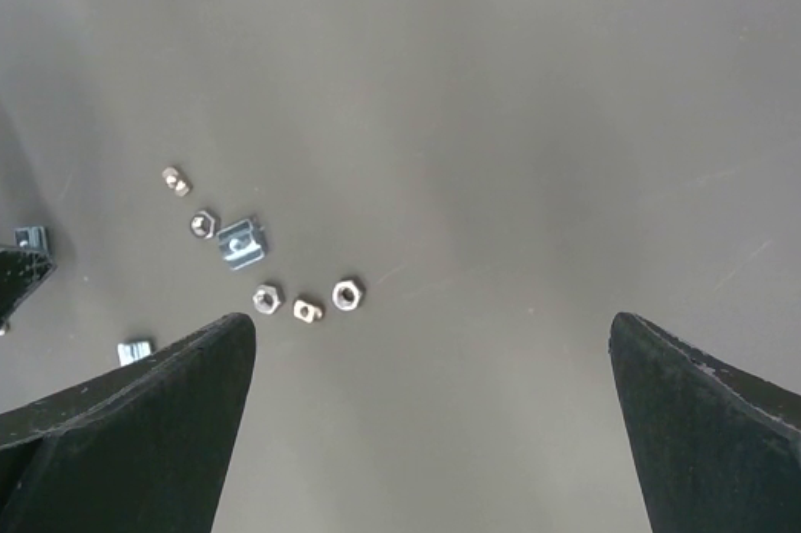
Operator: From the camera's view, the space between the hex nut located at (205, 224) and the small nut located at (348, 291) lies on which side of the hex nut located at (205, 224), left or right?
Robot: right
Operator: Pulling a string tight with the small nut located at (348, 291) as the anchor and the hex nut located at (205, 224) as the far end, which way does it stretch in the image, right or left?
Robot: left
